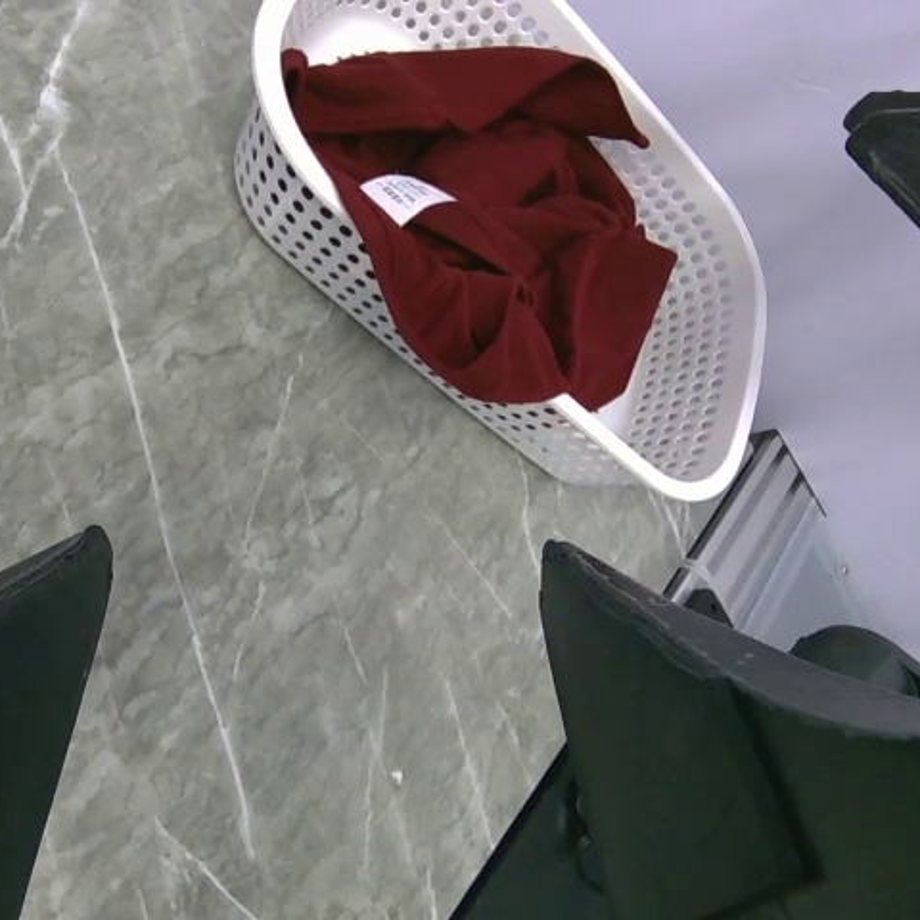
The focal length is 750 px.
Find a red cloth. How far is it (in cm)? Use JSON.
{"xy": [522, 286], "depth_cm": 33.8}
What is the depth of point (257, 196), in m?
0.361
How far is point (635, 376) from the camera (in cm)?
53.3
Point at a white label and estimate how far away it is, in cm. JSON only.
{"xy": [403, 196], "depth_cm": 32.6}
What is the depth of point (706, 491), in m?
0.417
